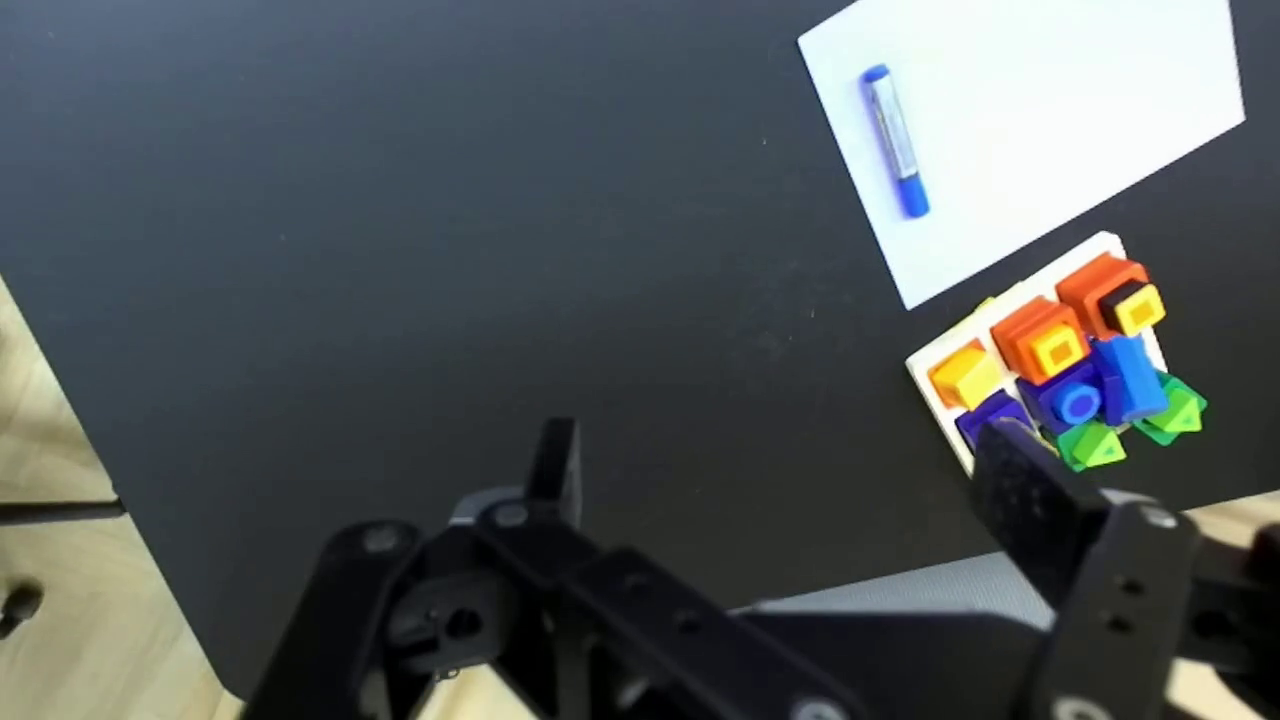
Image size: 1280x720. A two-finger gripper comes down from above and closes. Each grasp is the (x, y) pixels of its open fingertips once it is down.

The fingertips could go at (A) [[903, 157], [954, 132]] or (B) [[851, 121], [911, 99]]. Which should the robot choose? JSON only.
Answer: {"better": "B", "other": "finger_hits_object"}

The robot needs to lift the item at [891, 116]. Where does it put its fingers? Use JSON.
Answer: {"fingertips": [[870, 154], [913, 132]]}

